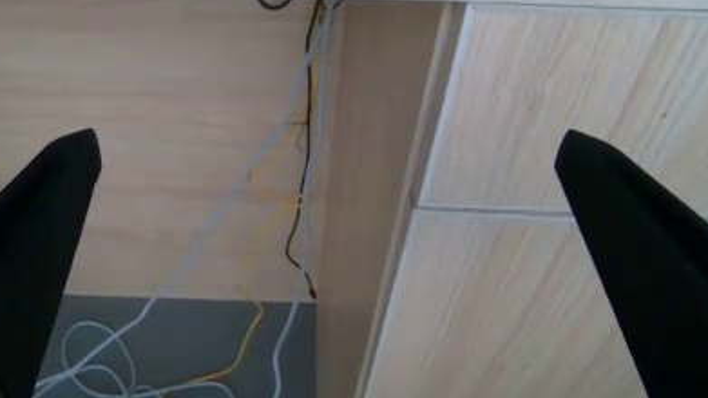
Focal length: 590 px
Which is at less depth: the surface at (270,160) or the surface at (205,288)? Answer: The surface at (270,160).
Tell me how far into the scene the surface at (247,362) sits, measured from the camera. Answer: 41.4 inches.
What's the depth to the surface at (288,371)? Answer: 41.3 inches.
If I'm looking through this camera, how far away is the surface at (263,138)? Answer: 34.1 inches.
How far apart, point to point, are the surface at (247,362) and the surface at (15,49)? Answer: 25.0 inches.
how about the surface at (238,111), is it farther than 20 inches from the camera Answer: Yes.
Give me the depth of the surface at (15,49). Answer: 28.9 inches.
